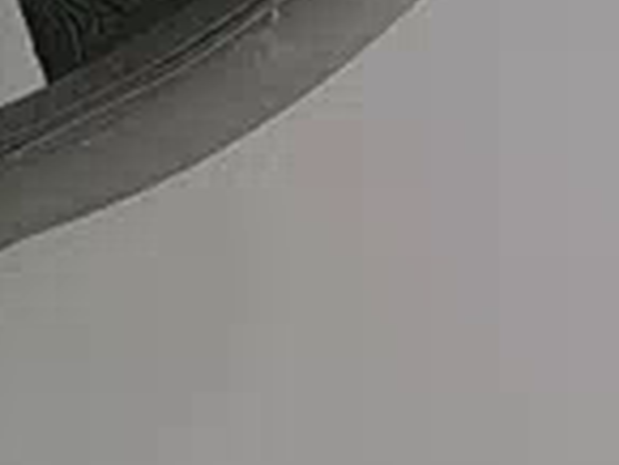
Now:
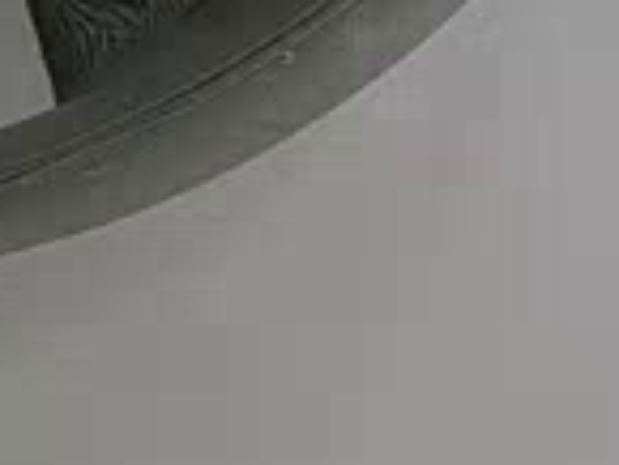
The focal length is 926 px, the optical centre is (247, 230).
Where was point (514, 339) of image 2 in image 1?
[328, 393]
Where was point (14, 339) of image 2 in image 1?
[9, 371]
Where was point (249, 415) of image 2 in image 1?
[160, 430]
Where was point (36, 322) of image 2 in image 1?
[24, 361]
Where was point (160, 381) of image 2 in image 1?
[104, 405]
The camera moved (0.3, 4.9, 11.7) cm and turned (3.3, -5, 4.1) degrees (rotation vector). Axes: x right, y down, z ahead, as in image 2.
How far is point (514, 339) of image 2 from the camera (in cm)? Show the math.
Same point in image 1: (328, 393)
Lens distortion: small
Without the rotation = (328, 393) rotated by (-3.3, 5, -4.1) degrees = (425, 442)
Parallax in y = 442 - 339 = 103 px
Pixels from centre = 442 - 230 = 212 px
Depth = (focal length * move down - pixels from centre * move ahead) / parallax = (926 * 4.9 - 212 * 11.7) / 103 = (4537.4 - 2480.4) / 103 = 2057 / 103 = 20.0 cm
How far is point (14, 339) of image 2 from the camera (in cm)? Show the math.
Same point in image 1: (9, 371)
Lens distortion: small
Without the rotation = (9, 371) rotated by (-3.3, 5, -4.1) degrees = (104, 437)
Parallax in y = 437 - 339 = 98 px
Pixels from centre = 437 - 230 = 207 px
Depth = (focal length * move down - pixels from centre * move ahead) / parallax = (926 * 4.9 - 207 * 11.7) / 98 = (4537.4 - 2421.9) / 98 = 2115.5 / 98 = 21.6 cm
